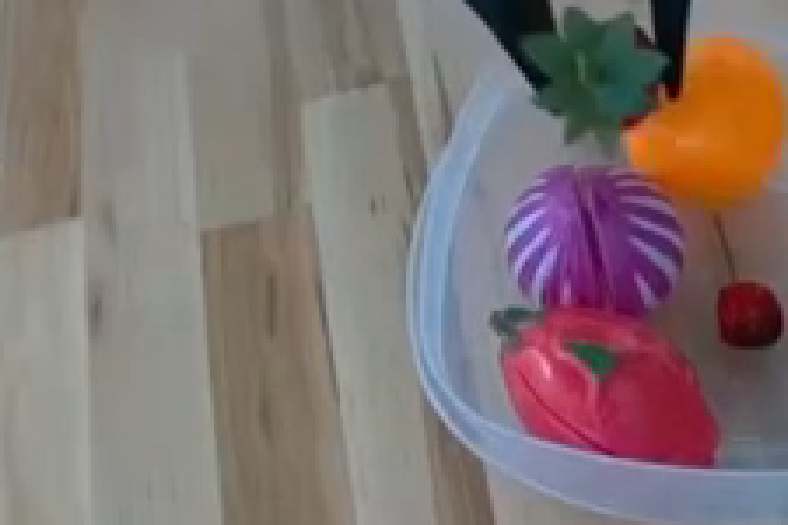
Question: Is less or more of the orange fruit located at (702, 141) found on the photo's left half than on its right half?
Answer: Less

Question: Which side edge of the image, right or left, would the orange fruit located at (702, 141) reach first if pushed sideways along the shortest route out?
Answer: Right

